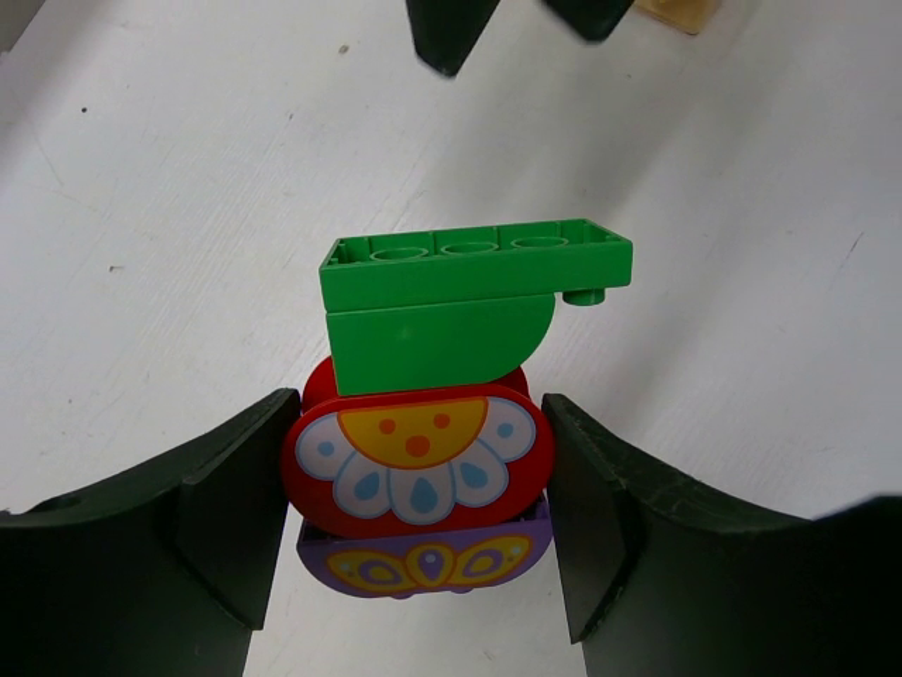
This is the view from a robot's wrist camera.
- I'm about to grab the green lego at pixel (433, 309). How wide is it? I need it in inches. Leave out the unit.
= 2
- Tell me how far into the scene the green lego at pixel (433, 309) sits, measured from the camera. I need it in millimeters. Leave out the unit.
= 112
